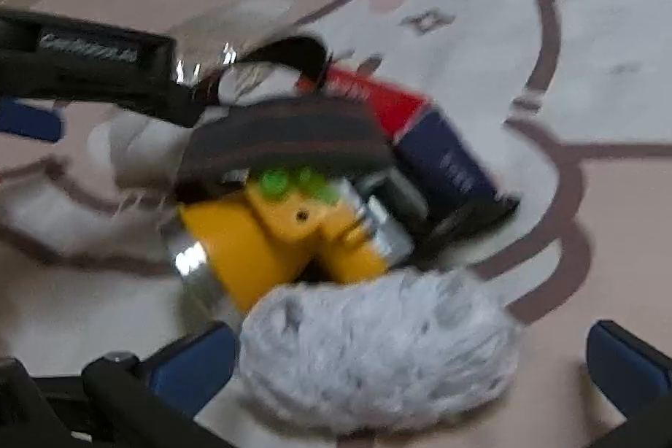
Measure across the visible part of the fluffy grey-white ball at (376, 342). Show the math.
Physical size ≈ 4.6 cm
Opposite edges: (374, 279), (381, 432)
Size in the image = √((381 - 374)² + (432 - 279)²) = 153 px
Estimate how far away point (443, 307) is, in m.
0.152
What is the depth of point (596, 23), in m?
0.318
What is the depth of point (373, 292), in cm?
15.8
